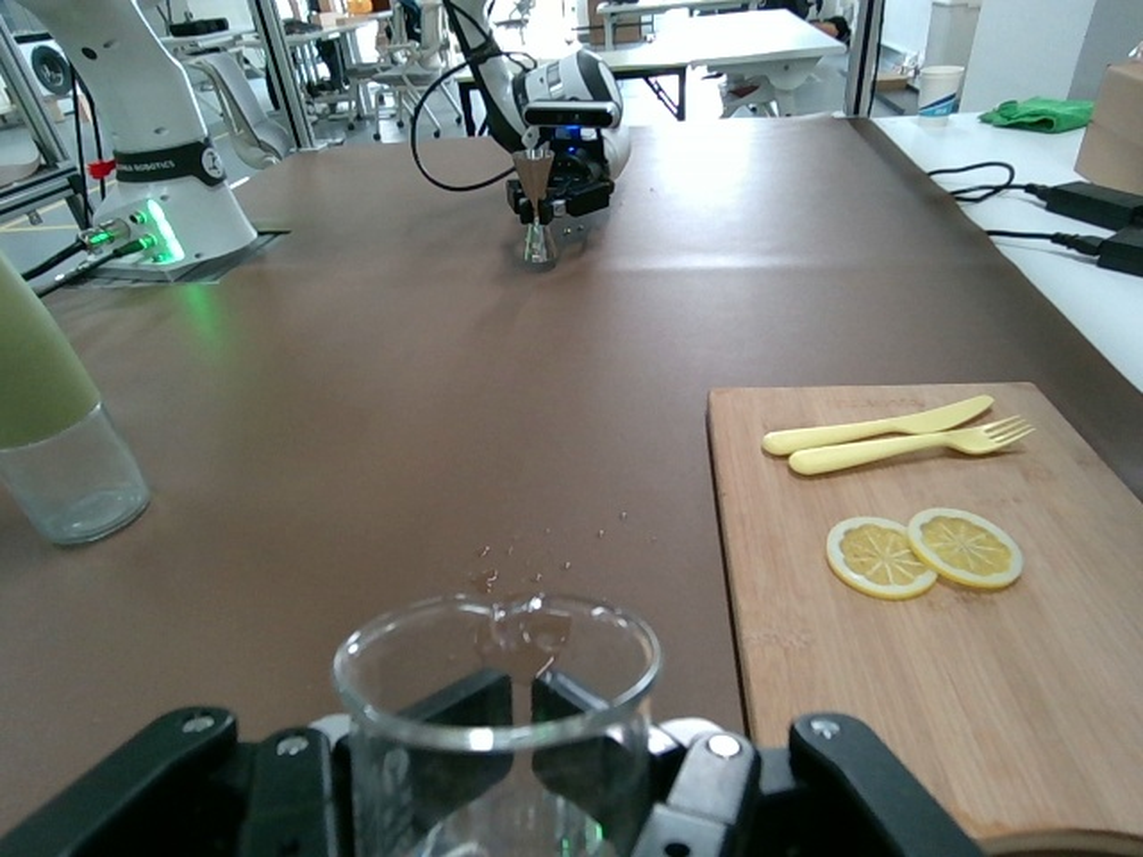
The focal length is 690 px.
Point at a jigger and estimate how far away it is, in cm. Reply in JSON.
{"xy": [533, 161], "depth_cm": 77.0}
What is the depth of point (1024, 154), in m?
1.074
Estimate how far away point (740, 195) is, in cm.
99.9
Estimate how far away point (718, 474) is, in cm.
45.2
